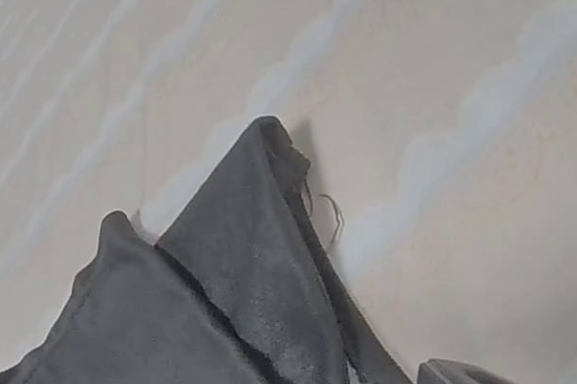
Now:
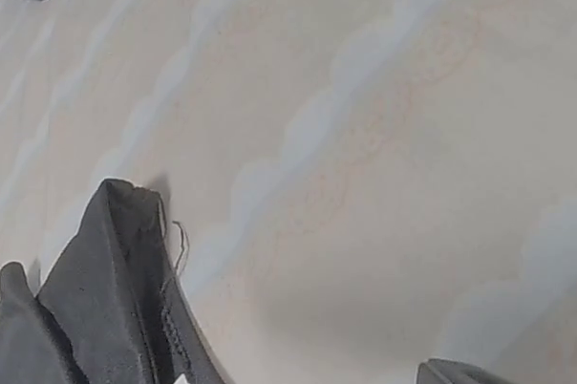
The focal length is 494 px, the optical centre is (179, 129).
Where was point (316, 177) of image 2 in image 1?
[506, 150]
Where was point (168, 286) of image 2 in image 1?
[322, 257]
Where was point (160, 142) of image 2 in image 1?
[300, 110]
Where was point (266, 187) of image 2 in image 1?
[444, 159]
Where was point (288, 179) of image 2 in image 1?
[472, 151]
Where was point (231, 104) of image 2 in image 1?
[394, 73]
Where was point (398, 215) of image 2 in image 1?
out of view
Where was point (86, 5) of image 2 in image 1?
out of view
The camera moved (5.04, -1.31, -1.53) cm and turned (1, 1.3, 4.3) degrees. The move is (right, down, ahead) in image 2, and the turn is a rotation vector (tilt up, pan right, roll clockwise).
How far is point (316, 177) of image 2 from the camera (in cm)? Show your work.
Match in image 1: (506, 150)
Lens distortion: too large to triangulate
Depth: about 14.4 cm
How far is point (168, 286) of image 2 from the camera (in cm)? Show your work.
Match in image 1: (322, 257)
Lens distortion: small
Without the rotation = (322, 257) rotated by (-1, -1.3, -4.3) degrees = (320, 255)
Parallax in x = 320 - 168 = 152 px
Pixels from centre = 320 - 179 = 141 px
Depth = (focal length * move right - pixels from centre * move ahead) / parallax = (494 * 5.04 - 141 * (-1.53)) / 152 = (2489.76 - (-215.73)) / 152 = 2705.49 / 152 = 17.8 cm
